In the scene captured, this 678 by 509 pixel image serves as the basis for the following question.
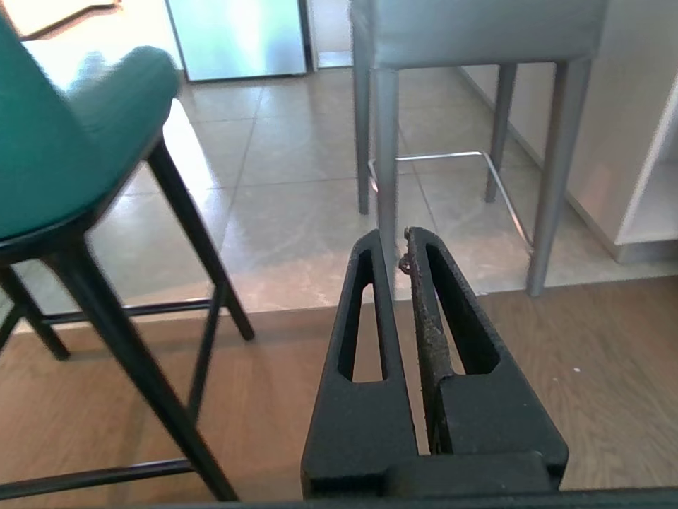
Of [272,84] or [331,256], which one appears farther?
[272,84]

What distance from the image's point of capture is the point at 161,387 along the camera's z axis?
583mm

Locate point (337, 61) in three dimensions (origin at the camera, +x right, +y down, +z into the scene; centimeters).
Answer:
(-0.9, -106.5, 251.9)

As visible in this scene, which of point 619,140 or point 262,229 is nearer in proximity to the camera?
point 619,140

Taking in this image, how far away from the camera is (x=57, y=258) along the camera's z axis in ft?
1.467

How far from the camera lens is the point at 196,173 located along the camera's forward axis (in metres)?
1.684

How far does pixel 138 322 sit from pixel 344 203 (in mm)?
683

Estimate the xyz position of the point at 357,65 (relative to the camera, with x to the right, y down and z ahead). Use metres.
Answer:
(0.045, -0.470, 1.128)

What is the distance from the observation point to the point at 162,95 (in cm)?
59.1

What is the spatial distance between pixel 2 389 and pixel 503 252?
3.928 feet

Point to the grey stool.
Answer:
(472,29)

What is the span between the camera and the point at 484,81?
79.19 inches

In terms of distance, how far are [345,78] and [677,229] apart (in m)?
1.818

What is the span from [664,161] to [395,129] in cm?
93.6

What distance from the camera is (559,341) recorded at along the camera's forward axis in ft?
3.113

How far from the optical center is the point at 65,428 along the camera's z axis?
89.0 centimetres

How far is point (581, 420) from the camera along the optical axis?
2.634 ft

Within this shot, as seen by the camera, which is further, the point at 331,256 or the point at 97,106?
the point at 331,256
